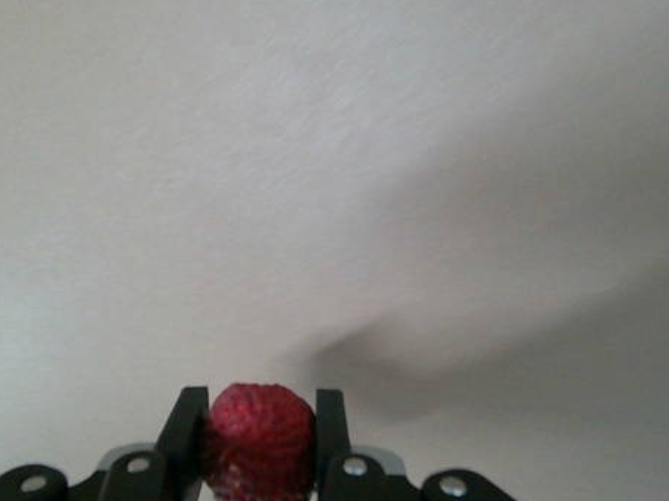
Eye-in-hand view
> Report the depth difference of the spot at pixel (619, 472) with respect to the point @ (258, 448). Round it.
5 cm
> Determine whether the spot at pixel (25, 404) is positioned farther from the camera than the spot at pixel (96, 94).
Yes
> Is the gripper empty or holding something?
The gripper is holding something between its two fingers.
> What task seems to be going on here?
The gripper seems to be picking up or moving a rounded red object.
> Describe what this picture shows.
A black two-fingered gripper holds a rounded, bumpy red object in front of a plain pale surface with a soft shadow on it.
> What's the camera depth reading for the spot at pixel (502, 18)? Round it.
16 cm
